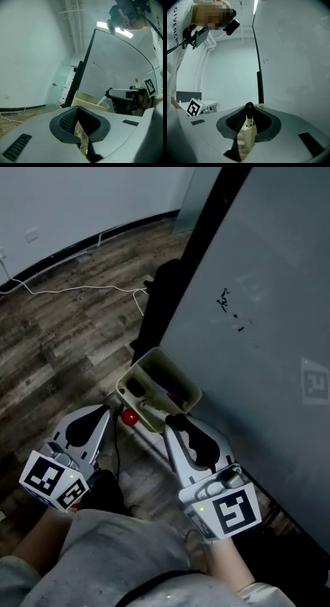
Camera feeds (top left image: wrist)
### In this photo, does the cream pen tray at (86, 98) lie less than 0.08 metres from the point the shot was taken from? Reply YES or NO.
NO

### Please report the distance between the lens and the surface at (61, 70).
2.078 metres

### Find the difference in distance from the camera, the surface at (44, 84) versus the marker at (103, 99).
1.301 metres

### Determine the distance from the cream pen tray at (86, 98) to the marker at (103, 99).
0.062 metres

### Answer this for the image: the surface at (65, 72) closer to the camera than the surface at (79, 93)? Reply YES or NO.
NO

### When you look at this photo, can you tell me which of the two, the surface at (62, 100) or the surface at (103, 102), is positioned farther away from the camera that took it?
The surface at (62, 100)

